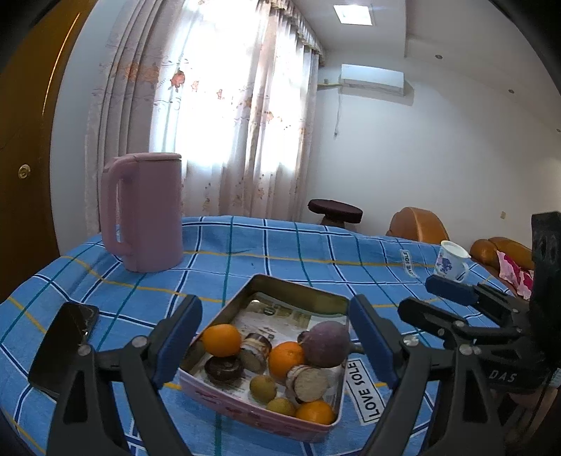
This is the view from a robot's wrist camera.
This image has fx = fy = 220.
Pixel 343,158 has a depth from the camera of 2.41 metres.
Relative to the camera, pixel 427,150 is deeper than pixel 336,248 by 1.41 metres.
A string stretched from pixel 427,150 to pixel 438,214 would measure 0.78 metres.
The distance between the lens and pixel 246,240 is 0.48 metres.
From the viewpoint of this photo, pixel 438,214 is 2.03 metres away.
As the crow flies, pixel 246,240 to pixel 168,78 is 0.97 metres.
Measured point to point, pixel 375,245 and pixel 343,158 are 2.23 metres apart.
